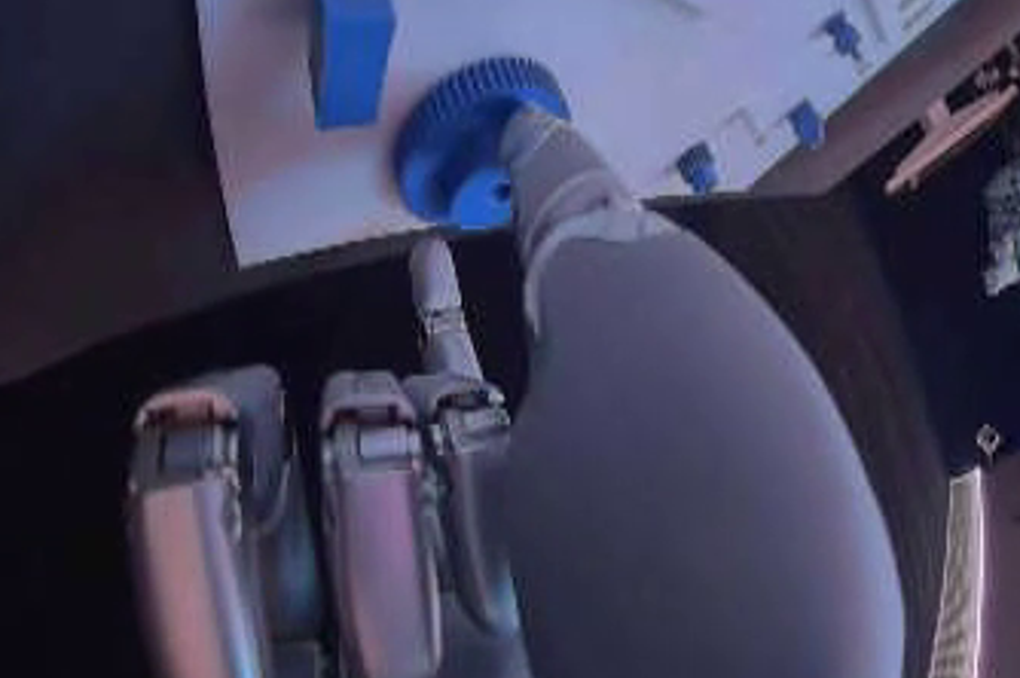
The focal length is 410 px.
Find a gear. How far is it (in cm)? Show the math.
Pixel: (459, 135)
Edge pixels: (427, 219), (521, 59)
Size in pixels = sqrt((521 - 427)^2 + (219 - 59)^2) = 186 px
Real size ≈ 5.3 cm
Distance = focal length * real size / size in pixels = 410 * 5.3 / 186 = 11.7 cm
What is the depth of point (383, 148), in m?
0.119
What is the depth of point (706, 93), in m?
0.178
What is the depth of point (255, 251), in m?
0.123
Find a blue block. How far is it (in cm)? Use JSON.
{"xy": [352, 32], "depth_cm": 5.7}
